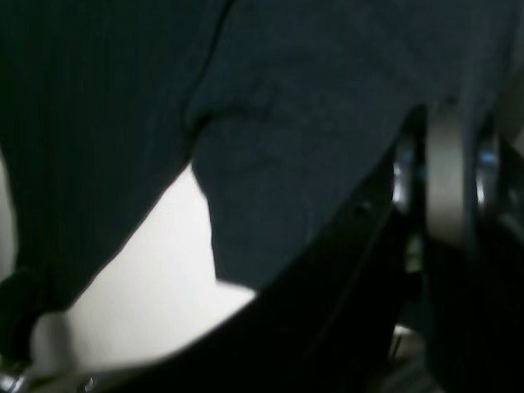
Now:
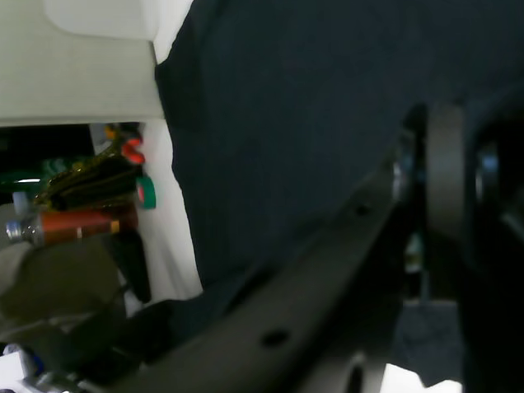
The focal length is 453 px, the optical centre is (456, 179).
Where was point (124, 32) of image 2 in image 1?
out of view
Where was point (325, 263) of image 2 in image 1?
on the gripper
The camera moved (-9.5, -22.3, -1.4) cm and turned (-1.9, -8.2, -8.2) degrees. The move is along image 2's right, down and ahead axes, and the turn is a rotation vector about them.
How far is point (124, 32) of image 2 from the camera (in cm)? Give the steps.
Match in image 1: out of view, so can't triangulate
Depth ≈ 56.6 cm
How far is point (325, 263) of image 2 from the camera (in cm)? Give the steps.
Match in image 1: it moves with the camera, so can't triangulate
Depth ≈ 7.1 cm
